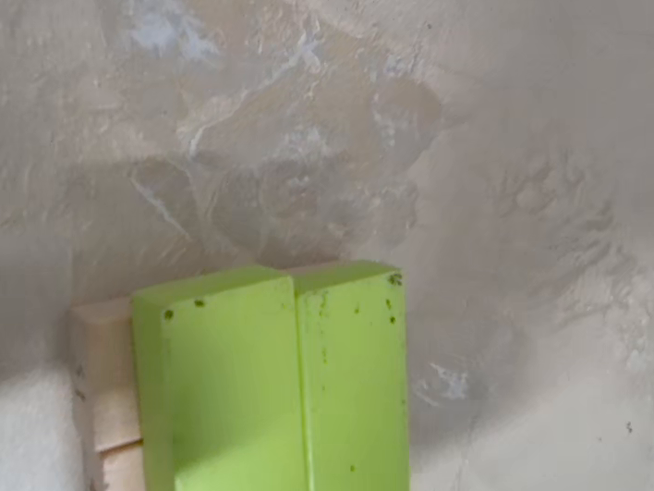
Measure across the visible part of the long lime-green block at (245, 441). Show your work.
True size ~ 3.2 cm
Edges: (144, 450), (302, 437)
Size in the image = sqrt((302 - 144)**2 + (450 - 437)**2) = 159 px
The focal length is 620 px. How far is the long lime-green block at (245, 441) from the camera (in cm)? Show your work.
Depth = focal length * true size / size in the image = 620 * 3.2 / 159 = 12.5 cm
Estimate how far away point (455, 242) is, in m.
0.195
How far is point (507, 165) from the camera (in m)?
0.206
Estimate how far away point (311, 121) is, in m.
0.162
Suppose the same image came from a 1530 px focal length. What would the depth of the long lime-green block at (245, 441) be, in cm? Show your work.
Depth = focal length * true size / size in the image = 1530 * 3.2 / 159 = 30.8 cm
